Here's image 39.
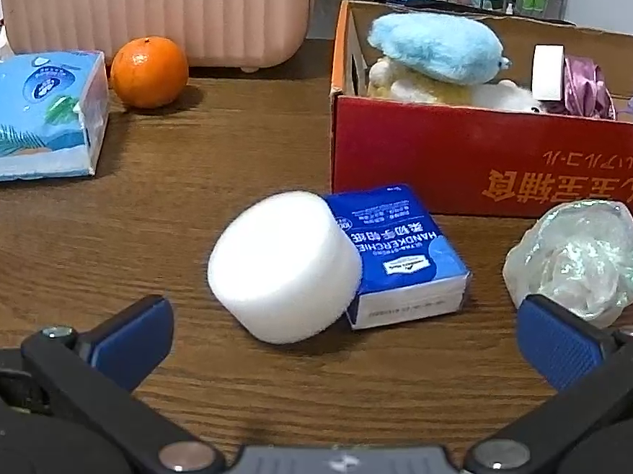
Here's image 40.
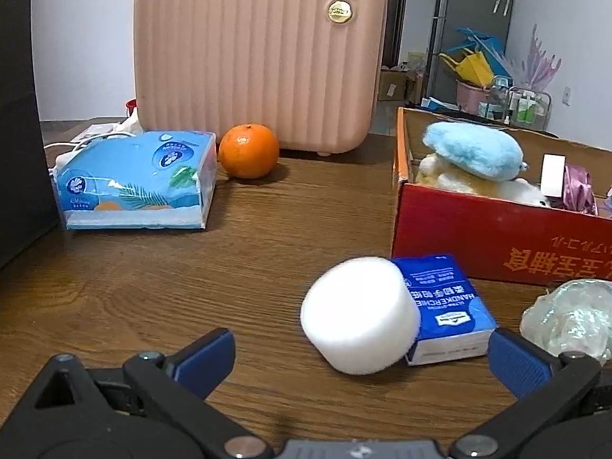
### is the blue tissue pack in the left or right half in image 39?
right

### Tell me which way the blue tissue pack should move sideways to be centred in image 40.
left

